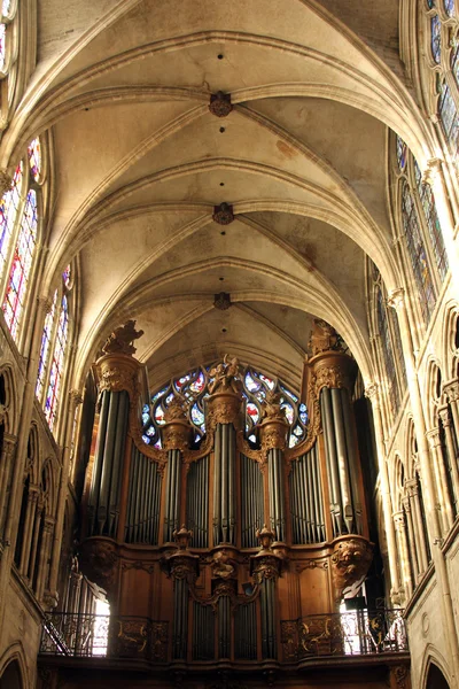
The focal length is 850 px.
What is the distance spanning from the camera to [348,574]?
18.9 meters

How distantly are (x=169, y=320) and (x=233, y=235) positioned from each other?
12.4 feet

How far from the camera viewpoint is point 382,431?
18984mm

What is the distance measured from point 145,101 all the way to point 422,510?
10.0 meters

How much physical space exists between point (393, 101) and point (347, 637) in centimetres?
1073

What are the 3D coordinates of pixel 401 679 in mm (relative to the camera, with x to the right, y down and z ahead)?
(3210, 6260, 15859)

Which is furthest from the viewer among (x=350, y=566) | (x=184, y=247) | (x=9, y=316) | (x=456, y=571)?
(x=184, y=247)

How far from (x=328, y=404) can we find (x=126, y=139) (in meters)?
8.17

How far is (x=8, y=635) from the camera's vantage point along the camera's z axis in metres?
13.8

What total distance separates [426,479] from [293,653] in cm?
509

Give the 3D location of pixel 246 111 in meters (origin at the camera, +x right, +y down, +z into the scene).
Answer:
(0.36, -5.07, 18.50)

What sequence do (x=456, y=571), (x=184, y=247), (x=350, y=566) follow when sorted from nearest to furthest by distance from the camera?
(x=456, y=571)
(x=350, y=566)
(x=184, y=247)

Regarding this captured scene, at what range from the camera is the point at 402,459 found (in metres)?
17.4

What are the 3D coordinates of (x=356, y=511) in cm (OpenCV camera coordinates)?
(290, 382, 1941)

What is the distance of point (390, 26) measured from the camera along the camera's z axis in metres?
16.1

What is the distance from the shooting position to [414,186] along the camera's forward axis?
657 inches

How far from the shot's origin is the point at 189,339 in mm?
25703

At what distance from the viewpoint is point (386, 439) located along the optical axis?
18797 millimetres

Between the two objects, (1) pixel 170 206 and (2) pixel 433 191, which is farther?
(1) pixel 170 206

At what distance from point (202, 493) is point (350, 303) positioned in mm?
5986

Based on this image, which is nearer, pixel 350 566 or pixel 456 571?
pixel 456 571

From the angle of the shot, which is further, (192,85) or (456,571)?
(192,85)

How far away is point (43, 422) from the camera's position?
1706 centimetres
